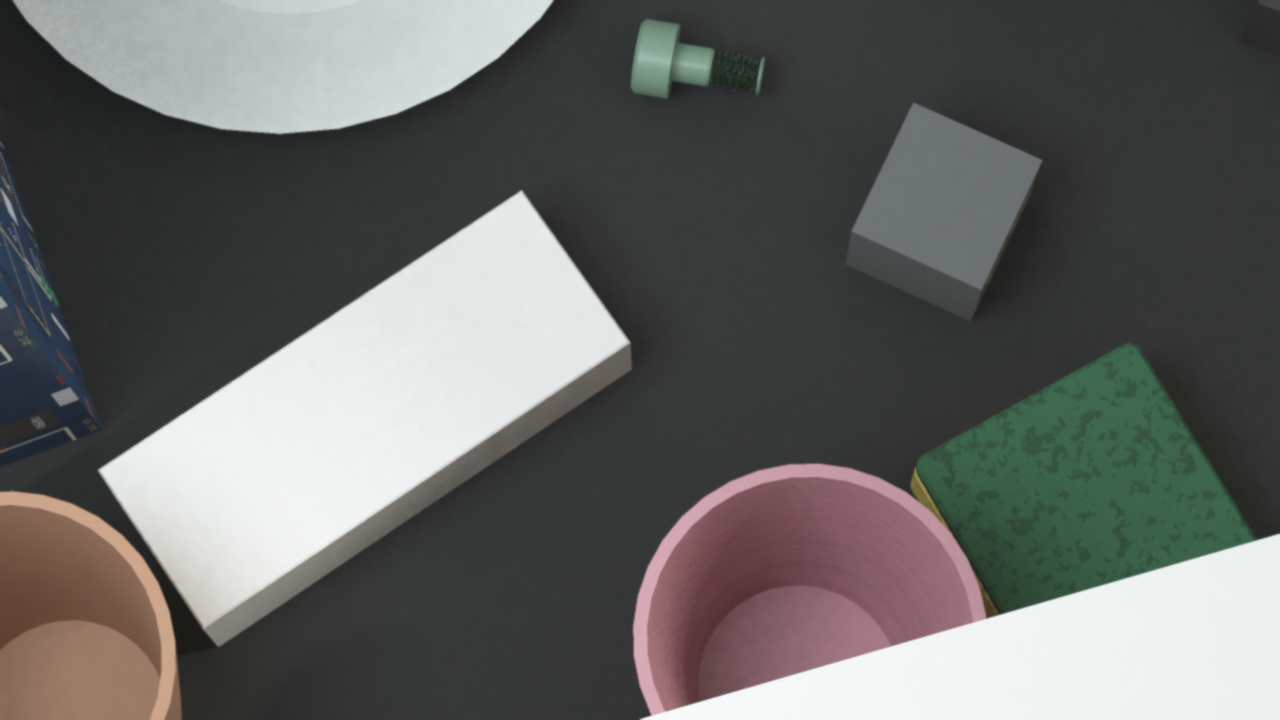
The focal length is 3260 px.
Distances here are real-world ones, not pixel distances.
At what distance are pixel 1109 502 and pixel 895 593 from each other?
0.057 metres

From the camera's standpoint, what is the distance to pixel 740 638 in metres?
0.796

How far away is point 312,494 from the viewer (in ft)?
2.564

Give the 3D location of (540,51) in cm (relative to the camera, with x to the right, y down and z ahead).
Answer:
(-2.6, -7.9, 83.8)

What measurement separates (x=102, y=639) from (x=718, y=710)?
44.5 centimetres

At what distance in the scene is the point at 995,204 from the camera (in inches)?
31.32

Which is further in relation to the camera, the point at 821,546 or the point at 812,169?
the point at 812,169

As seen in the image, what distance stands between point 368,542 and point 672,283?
10.1 centimetres

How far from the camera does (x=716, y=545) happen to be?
2.468 feet

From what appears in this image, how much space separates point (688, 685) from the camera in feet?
2.551

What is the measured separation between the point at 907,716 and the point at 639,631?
350 millimetres

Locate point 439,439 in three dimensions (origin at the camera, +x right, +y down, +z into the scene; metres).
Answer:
(-0.048, 0.019, 0.785)

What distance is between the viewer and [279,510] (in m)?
0.781

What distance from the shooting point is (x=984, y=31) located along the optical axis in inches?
32.98

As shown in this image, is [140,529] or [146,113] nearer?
[140,529]

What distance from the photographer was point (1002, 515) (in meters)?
0.781

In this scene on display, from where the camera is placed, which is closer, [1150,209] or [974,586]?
[974,586]
